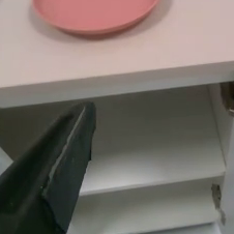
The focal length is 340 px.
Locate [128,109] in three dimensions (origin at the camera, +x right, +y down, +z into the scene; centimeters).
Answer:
(3.3, -2.0, 85.8)

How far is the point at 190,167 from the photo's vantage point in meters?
0.736

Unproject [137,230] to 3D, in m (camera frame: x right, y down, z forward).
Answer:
(0.059, 0.320, 0.966)

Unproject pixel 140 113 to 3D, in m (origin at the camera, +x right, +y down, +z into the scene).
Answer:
(0.060, -0.009, 0.844)

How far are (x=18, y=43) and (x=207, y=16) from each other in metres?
0.251

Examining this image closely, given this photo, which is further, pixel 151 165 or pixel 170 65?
pixel 151 165

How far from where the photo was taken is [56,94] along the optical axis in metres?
0.460

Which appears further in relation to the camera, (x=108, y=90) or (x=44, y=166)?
(x=108, y=90)

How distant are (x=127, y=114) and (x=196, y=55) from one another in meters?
0.440

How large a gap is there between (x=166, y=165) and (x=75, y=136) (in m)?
0.667

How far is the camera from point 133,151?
79.1 centimetres

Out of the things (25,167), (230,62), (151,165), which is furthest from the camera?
(151,165)

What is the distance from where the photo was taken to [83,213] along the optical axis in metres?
1.021

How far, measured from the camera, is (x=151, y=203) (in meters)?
0.998

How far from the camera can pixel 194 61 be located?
0.416m

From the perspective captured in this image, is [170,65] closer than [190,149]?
Yes

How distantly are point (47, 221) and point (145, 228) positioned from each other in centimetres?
92.4

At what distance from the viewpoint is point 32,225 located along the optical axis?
0.274 feet

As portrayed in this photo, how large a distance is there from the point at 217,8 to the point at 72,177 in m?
0.428

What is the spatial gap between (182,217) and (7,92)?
67.2cm

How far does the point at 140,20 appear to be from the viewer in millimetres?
469

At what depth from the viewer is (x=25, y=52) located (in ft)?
1.525

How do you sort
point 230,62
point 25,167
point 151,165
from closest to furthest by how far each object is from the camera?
1. point 25,167
2. point 230,62
3. point 151,165
